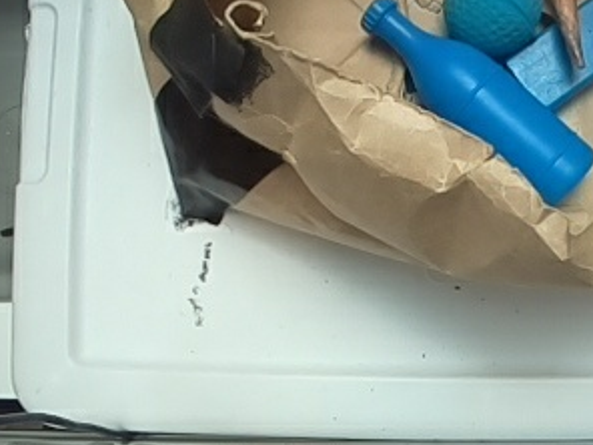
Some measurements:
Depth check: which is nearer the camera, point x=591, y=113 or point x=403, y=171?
point x=403, y=171
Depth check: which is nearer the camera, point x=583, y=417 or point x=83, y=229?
point x=583, y=417
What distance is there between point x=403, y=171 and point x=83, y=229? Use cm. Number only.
15.9
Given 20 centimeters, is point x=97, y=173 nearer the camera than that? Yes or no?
No
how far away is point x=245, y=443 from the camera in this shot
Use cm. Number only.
25.9
